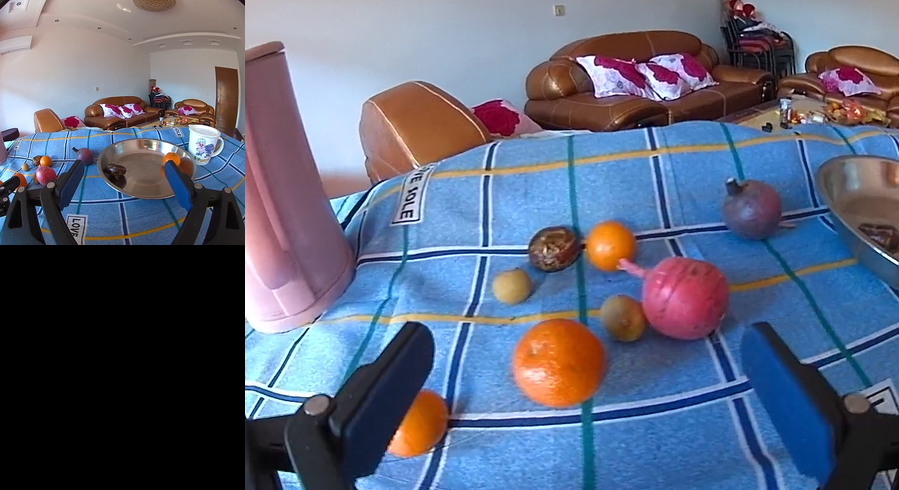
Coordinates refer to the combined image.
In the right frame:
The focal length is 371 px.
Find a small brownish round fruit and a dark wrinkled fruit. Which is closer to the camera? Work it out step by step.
Small brownish round fruit: pixel (622, 318), depth ≈ 20.8 cm
Dark wrinkled fruit: pixel (553, 249), depth ≈ 27.7 cm
Comparison: 20.8 < 27.7
Closer: small brownish round fruit
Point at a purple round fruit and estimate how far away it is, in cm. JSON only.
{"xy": [752, 208], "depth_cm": 26.6}
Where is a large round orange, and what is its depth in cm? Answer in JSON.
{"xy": [559, 371], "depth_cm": 16.2}
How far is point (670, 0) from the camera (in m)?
3.19
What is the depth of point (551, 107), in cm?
237.5
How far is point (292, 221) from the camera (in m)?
0.22
